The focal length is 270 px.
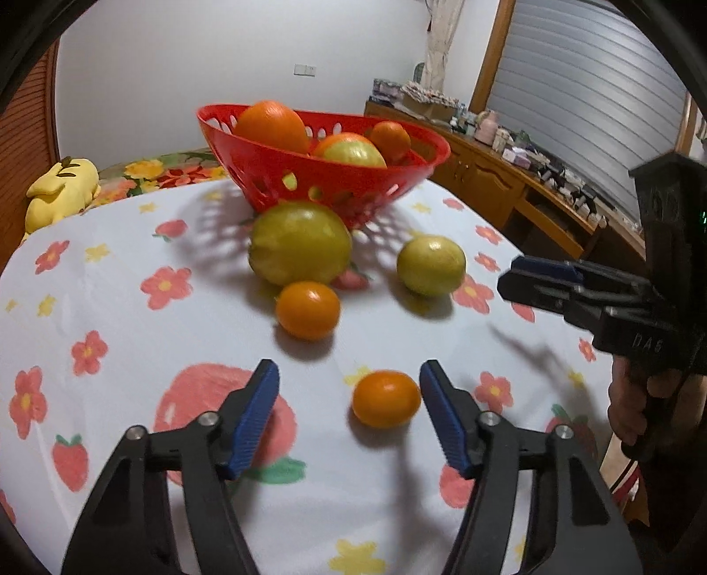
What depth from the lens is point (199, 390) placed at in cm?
12.4

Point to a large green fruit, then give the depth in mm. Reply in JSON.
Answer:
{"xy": [300, 243], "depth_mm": 153}

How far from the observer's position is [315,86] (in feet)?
5.301

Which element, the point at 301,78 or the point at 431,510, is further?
the point at 301,78

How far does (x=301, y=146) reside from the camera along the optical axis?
9.07 inches

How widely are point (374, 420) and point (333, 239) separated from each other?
10.4 centimetres

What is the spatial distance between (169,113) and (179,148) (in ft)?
0.973

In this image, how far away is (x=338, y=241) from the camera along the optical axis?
0.534 feet

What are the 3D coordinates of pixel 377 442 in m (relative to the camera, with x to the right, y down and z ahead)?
(0.014, 0.078, 0.128)

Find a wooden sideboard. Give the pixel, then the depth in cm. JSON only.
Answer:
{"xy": [507, 176], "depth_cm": 111.3}

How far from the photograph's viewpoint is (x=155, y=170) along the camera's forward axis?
84.4 centimetres

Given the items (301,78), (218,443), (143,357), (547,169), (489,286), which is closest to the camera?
(218,443)

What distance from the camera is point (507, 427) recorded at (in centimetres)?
6.6

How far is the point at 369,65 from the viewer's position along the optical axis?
161.8cm

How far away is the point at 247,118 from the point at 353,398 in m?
0.242

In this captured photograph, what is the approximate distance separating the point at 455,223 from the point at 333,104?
81.20 inches

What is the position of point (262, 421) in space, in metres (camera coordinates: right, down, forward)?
(-0.034, 0.049, 0.092)

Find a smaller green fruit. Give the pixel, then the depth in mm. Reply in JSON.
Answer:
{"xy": [431, 264], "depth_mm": 185}

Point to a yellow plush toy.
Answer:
[61, 186]

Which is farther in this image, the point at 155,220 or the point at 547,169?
the point at 547,169

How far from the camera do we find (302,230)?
15.3 cm

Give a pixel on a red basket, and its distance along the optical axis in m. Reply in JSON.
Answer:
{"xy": [335, 176], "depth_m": 0.160}
